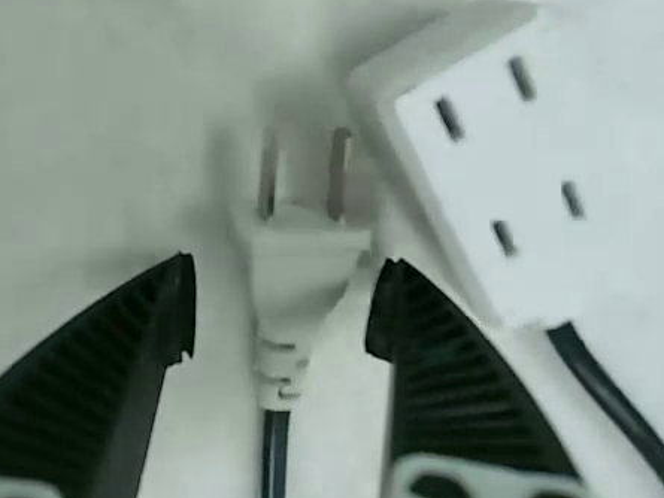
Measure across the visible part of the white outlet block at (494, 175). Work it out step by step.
Physical span ≈ 2.6 cm
Endpoints: (428, 216), (579, 125)
Span in the image = √((579 − 428)² + (216 − 125)²) = 176 px
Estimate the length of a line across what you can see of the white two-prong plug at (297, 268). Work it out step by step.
Physical span ≈ 2.0 cm
Endpoints: (247, 275), (358, 260)
Span in the image = √((358 − 247)² + (275 − 260)²) = 112 px
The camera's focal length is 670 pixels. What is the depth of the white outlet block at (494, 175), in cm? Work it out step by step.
Distance from the camera = focal length × physical span / span in the image = 670 × 2.6 / 176 = 9.9 cm
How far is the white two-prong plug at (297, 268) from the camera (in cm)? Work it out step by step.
Distance from the camera = focal length × physical span / span in the image = 670 × 2.0 / 112 = 12.0 cm
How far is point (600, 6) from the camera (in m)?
0.121
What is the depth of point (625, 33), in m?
0.122
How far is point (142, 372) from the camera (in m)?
0.103
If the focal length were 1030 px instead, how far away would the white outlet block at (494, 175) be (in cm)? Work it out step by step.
Distance from the camera = focal length × physical span / span in the image = 1030 × 2.6 / 176 = 15.2 cm
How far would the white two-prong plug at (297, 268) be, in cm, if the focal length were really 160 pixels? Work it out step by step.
Distance from the camera = focal length × physical span / span in the image = 160 × 2.0 / 112 = 2.9 cm
